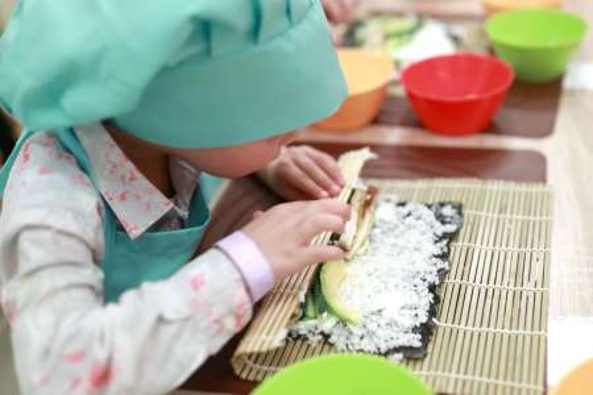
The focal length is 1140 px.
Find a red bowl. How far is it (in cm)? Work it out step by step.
Location: (457, 91)
Edge pixels: (407, 96), (511, 83)
Size in pixels = sqrt((511 - 407)**2 + (96 - 83)**2) = 105 px
Actual size ~ 12.2 cm
Distance = focal length * actual size / size in pixels = 1140 * 12.2 / 105 = 132.5 cm
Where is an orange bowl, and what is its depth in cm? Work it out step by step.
Location: (360, 88)
Edge pixels: (344, 131), (374, 53)
Size in pixels = sqrt((374 - 344)**2 + (131 - 53)**2) = 84 px
Actual size ~ 9.8 cm
Distance = focal length * actual size / size in pixels = 1140 * 9.8 / 84 = 133.0 cm
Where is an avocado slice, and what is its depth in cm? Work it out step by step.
Location: (332, 291)
Edge pixels: (328, 262), (345, 321)
Size in pixels = sqrt((345 - 328)**2 + (321 - 262)**2) = 61 px
Actual size ~ 5.6 cm
Distance = focal length * actual size / size in pixels = 1140 * 5.6 / 61 = 104.7 cm
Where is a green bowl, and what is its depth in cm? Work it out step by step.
Location: (535, 41)
Edge pixels: (488, 36), (579, 42)
Size in pixels = sqrt((579 - 488)**2 + (42 - 36)**2) = 91 px
Actual size ~ 11.3 cm
Distance = focal length * actual size / size in pixels = 1140 * 11.3 / 91 = 141.6 cm
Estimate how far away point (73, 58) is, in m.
0.902
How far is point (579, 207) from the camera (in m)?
1.161
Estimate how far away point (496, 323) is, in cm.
100.7
